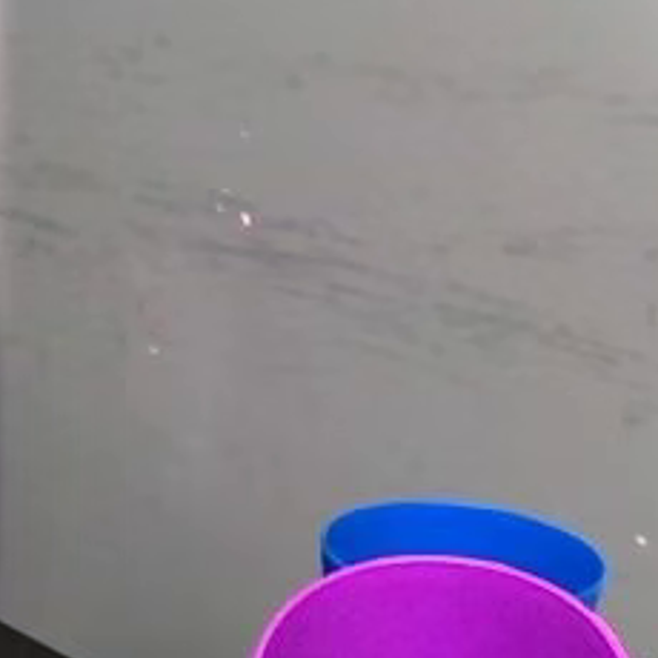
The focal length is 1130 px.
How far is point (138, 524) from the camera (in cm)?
92.9
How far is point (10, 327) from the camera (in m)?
0.999
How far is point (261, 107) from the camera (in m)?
0.793
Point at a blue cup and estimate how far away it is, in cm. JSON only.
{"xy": [522, 542], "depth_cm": 27.8}
